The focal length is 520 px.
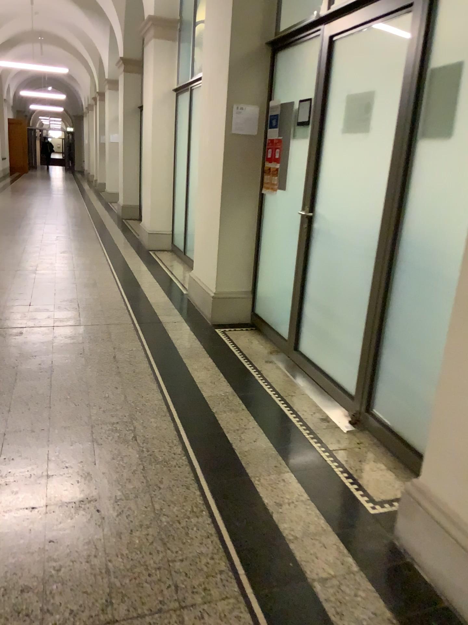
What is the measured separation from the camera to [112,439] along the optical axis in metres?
2.47

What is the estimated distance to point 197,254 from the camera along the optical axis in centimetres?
478

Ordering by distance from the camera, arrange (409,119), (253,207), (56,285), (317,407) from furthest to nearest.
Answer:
(56,285) > (253,207) > (317,407) > (409,119)

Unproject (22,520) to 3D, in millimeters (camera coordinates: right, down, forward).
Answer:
(-778, 789, 1906)

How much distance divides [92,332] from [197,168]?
174cm

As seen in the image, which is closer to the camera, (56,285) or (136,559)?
(136,559)

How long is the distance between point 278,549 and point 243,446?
689mm

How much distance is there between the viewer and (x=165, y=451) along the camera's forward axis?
240 centimetres

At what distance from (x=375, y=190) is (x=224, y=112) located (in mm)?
1862

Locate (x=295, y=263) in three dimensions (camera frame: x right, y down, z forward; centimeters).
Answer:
(42, -29, 352)

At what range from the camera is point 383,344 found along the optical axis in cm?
269

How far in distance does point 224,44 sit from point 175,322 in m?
2.26

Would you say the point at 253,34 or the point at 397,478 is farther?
the point at 253,34

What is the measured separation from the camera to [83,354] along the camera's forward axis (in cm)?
347

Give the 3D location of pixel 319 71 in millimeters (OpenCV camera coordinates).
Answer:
(527, -1431, 3156)

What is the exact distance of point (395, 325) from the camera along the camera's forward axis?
258 centimetres

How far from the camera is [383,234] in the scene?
2.54 metres

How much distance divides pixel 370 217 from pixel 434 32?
2.89ft

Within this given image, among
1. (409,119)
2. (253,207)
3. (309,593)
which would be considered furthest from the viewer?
(253,207)

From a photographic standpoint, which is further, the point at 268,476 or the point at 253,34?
the point at 253,34

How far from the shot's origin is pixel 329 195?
324 cm

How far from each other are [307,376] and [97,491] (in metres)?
1.65

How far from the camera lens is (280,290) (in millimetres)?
4156
